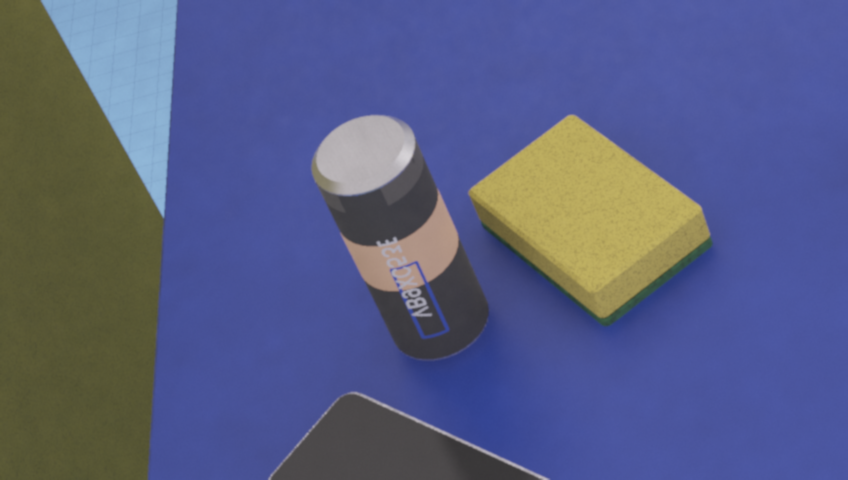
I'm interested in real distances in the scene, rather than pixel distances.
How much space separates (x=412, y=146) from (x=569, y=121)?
6.11 inches

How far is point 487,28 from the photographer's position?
139.3 cm

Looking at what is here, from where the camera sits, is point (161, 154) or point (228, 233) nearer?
point (228, 233)

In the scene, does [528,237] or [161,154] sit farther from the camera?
[161,154]

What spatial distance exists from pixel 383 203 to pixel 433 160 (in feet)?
0.64

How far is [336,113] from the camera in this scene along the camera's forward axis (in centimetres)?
138.4

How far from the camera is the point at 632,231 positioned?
1.20 meters

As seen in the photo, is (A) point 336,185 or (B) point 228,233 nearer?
(A) point 336,185

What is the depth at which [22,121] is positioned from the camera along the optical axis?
6.116 feet

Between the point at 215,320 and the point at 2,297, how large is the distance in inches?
18.82

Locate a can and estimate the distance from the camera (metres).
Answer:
(401, 236), 1.157 metres

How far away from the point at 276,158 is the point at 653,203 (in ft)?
0.85

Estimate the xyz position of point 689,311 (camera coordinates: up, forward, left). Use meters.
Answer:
(-0.036, 1.195, -0.133)

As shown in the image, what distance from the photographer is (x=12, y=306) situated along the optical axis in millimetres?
1749

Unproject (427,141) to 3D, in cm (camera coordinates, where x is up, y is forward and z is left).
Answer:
(5.6, 134.2, -0.2)

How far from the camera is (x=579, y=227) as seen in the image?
1217 mm

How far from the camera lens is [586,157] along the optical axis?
1.25 meters

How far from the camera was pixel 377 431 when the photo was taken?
1194 millimetres
